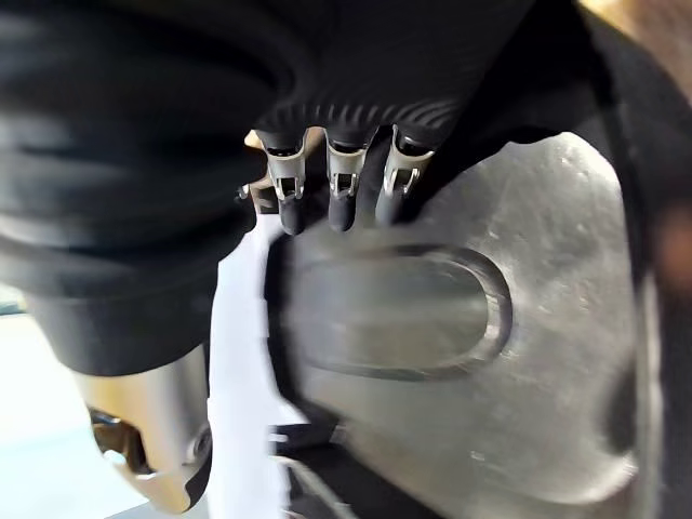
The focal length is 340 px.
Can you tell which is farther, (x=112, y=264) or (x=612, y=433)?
(x=612, y=433)

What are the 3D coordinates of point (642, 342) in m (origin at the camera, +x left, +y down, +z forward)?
(-0.103, 0.022, 0.112)

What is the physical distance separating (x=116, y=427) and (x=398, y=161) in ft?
0.372

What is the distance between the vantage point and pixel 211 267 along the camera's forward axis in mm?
71

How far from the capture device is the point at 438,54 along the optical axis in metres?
0.069

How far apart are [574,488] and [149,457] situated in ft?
0.507

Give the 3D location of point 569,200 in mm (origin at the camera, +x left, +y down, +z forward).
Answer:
(-92, -29, 131)

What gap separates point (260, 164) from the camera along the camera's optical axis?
71 millimetres

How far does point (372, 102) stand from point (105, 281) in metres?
0.065

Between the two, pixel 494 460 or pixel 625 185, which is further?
pixel 494 460

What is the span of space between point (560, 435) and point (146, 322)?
0.515 ft

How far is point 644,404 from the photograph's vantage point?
11.1 cm

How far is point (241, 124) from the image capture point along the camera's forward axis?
6.3 centimetres

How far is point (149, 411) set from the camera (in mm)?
79

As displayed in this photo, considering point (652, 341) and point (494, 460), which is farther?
point (494, 460)

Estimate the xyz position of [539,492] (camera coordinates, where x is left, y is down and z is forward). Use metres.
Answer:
(-0.091, 0.094, 0.148)

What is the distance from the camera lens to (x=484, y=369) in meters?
0.162

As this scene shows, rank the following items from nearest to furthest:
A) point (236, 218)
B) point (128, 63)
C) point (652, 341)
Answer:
point (128, 63), point (236, 218), point (652, 341)

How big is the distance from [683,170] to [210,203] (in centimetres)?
12.8

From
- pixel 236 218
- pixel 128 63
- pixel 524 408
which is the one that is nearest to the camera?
pixel 128 63

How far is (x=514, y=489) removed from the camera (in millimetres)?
154

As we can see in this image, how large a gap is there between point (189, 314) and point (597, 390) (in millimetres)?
146

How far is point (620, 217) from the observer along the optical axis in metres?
0.120
